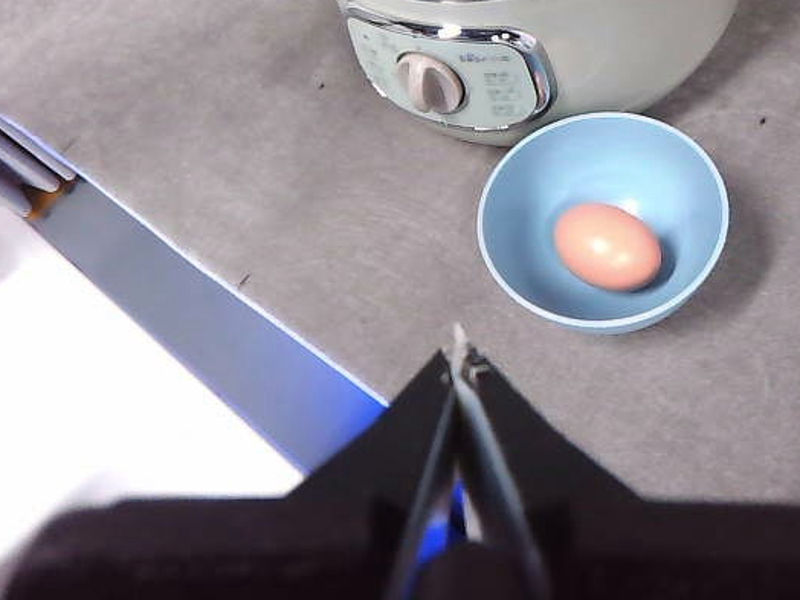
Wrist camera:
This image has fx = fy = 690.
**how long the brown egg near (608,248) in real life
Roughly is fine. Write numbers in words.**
Six centimetres.

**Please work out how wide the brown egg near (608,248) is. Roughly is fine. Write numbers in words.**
Four centimetres.

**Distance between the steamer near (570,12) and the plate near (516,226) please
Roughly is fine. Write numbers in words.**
Eleven centimetres.

